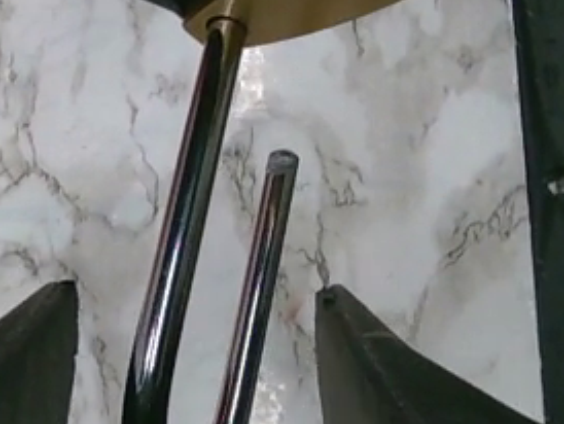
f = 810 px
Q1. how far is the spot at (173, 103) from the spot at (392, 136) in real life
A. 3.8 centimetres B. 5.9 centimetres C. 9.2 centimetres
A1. C

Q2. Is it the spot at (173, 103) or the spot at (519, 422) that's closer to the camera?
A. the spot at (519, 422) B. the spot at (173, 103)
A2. A

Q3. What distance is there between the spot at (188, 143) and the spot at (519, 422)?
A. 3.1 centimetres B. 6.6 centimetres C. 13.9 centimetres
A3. B

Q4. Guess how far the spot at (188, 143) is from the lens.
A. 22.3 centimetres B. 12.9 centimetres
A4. B

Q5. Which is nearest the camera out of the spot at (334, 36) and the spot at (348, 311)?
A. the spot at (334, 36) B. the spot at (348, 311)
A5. B

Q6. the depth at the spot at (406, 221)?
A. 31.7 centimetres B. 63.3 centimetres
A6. A

